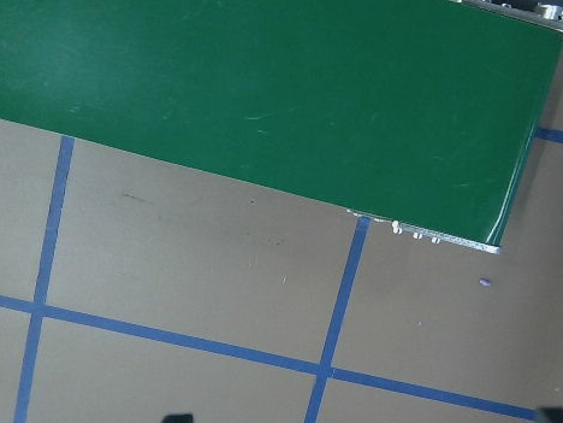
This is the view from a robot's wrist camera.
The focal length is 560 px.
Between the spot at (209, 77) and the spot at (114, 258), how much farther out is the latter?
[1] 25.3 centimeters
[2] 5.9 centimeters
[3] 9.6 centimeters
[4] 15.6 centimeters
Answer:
[3]
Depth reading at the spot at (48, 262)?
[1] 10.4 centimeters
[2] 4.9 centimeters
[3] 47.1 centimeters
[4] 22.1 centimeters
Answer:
[3]
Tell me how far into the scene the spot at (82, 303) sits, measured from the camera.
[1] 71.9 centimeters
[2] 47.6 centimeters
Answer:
[2]
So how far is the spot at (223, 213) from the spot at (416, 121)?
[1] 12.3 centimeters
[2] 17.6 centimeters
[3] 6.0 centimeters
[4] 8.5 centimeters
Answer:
[2]
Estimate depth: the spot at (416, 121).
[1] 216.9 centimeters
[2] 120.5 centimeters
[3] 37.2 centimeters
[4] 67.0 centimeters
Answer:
[3]
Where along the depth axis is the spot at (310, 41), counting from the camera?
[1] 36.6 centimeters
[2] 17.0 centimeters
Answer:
[1]
